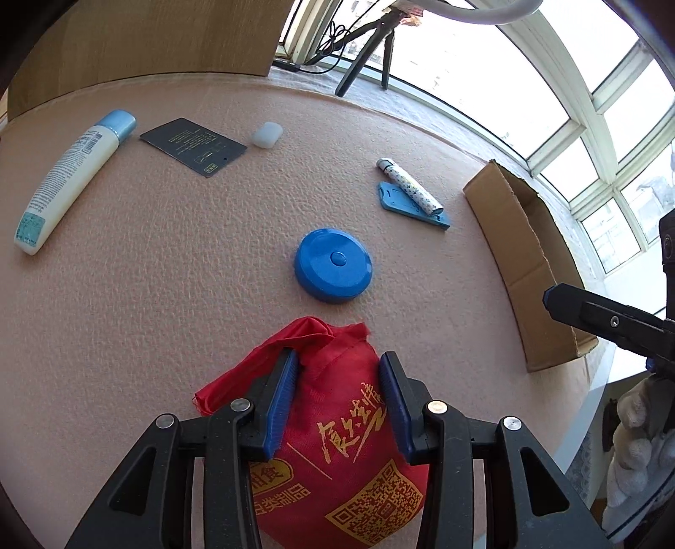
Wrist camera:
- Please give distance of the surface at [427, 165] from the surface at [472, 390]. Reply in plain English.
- Straight-line distance, the surface at [427, 165] to the surface at [472, 390]: 27.6 centimetres.
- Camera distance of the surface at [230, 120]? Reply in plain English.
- From the look of it, the surface at [230, 120] is 20.2 centimetres from the camera.
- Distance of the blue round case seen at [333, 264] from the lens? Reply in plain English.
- The camera sees the blue round case seen at [333, 264] at a depth of 15.7 centimetres.
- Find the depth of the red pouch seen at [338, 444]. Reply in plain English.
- Along the camera's viewing axis, the red pouch seen at [338, 444] is 8.8 centimetres out.
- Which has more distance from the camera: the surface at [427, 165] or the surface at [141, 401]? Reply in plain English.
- Between the surface at [141, 401] and the surface at [427, 165], the object deeper in the scene is the surface at [427, 165].
